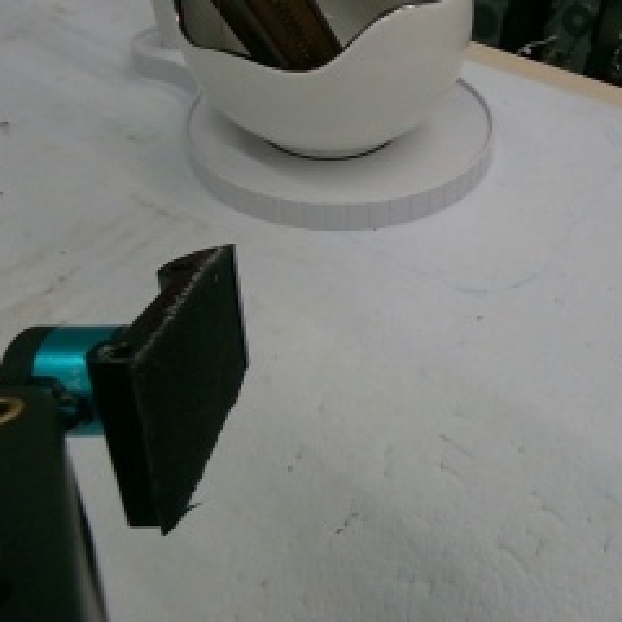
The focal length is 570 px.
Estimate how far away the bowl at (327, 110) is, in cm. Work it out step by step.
Actual size ≈ 11.6 cm
Opposite edges: (195, 79), (457, 79)
Size in pixels = 457 - 195 = 262 px
Distance from the camera = focal length · actual size / size in pixels = 570 · 11.6 / 262 = 25.2 cm
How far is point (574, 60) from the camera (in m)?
1.569
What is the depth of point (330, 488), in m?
0.176
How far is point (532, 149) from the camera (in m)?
0.317
